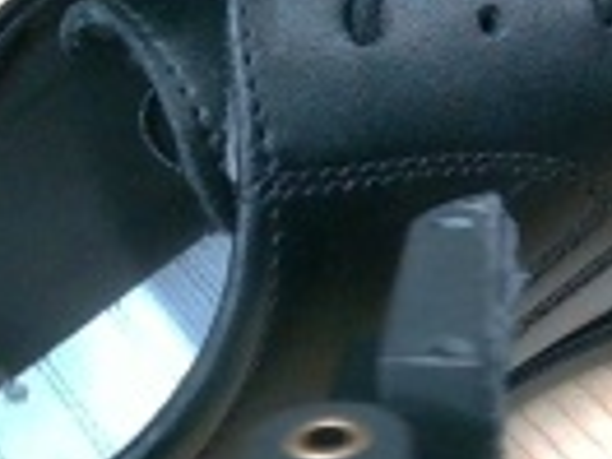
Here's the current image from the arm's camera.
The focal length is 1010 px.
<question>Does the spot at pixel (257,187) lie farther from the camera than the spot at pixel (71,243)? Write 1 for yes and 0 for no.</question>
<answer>0</answer>
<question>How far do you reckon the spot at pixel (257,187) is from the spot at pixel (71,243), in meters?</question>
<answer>0.081 m</answer>
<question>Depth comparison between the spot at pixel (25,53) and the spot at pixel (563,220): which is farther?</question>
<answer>the spot at pixel (25,53)</answer>
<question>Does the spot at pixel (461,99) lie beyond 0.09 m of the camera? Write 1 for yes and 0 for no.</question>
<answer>1</answer>
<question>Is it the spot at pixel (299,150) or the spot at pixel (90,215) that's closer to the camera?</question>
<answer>the spot at pixel (299,150)</answer>
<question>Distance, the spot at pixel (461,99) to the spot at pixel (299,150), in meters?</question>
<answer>0.023 m</answer>
